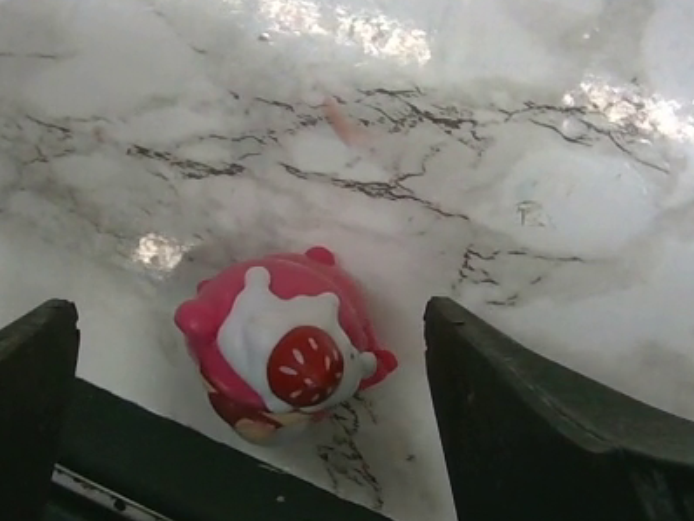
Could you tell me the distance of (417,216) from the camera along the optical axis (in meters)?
0.171

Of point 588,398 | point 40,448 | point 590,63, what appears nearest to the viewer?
point 588,398

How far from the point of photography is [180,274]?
0.180 m

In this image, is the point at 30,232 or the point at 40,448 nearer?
the point at 40,448

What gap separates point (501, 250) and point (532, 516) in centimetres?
8.6

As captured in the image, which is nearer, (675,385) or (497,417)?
(497,417)

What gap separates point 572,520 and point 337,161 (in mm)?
109

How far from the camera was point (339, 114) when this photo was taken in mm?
170

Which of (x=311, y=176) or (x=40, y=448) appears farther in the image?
(x=311, y=176)

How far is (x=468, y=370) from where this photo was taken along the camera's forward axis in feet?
0.396

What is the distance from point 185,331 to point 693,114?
0.404ft

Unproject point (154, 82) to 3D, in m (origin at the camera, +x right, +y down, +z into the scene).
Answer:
(-0.051, -0.047, 0.174)

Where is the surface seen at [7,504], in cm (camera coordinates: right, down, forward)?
(-5.5, 4.0, 10.8)

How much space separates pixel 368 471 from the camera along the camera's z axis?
181mm

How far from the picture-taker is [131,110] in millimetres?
176

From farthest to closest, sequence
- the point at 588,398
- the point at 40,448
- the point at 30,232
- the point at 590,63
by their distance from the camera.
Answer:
1. the point at 30,232
2. the point at 590,63
3. the point at 40,448
4. the point at 588,398

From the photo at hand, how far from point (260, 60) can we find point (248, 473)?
11.0 centimetres

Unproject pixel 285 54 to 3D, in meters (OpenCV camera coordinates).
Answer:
(-0.016, -0.052, 0.169)

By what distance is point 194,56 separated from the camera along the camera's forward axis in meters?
0.172

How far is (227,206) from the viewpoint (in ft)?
0.578

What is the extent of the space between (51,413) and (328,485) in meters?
0.080

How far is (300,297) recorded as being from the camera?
0.128 meters

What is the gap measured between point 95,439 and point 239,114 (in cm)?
10.0
